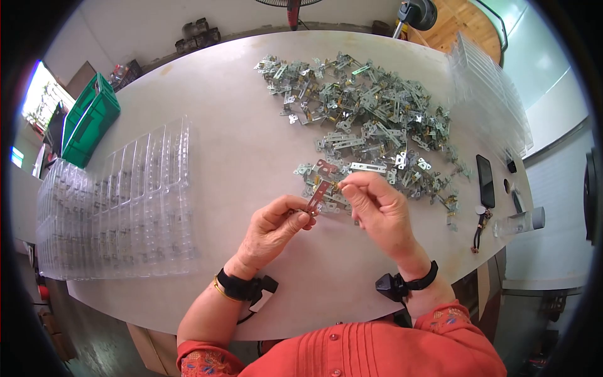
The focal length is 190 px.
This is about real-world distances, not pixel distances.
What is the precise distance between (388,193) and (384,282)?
16.2 centimetres

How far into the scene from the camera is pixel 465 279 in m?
0.686

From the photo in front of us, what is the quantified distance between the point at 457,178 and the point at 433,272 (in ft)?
1.027

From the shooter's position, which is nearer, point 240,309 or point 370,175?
point 370,175

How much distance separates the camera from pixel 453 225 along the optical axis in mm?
356

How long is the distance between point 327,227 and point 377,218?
14.0 cm

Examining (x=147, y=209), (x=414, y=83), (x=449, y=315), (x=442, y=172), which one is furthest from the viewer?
(x=414, y=83)

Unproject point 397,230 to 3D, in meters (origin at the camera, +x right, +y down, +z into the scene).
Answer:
(0.119, 0.044, 0.226)

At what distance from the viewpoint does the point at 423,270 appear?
0.241 m

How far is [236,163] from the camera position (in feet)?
1.291

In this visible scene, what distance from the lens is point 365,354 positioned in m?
0.181

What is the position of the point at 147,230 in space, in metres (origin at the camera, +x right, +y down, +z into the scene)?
(-0.342, 0.075, 0.313)

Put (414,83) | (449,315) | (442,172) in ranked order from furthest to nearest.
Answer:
(414,83)
(442,172)
(449,315)

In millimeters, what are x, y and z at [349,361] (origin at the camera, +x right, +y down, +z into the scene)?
(59, 218, 180)

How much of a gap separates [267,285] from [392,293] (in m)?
0.216

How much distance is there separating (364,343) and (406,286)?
0.121 m

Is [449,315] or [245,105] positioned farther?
[245,105]

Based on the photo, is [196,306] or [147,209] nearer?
[196,306]

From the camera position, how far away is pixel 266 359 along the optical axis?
0.199 m

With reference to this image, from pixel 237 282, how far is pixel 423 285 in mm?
305

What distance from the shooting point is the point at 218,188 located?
14.90 inches

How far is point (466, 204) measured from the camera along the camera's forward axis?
0.395m

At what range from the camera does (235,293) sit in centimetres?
26.9
